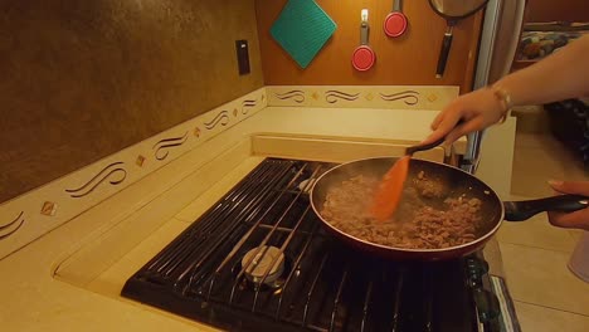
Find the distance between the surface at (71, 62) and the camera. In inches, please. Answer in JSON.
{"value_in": 25.2}

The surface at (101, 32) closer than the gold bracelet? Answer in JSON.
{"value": false}

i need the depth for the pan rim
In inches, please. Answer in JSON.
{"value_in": 21.3}

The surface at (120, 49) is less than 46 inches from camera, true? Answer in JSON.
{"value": true}

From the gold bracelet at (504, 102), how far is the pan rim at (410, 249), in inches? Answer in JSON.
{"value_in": 10.1}

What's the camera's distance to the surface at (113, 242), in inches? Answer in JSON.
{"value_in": 25.4}

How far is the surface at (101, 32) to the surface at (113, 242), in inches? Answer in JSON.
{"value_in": 13.7}

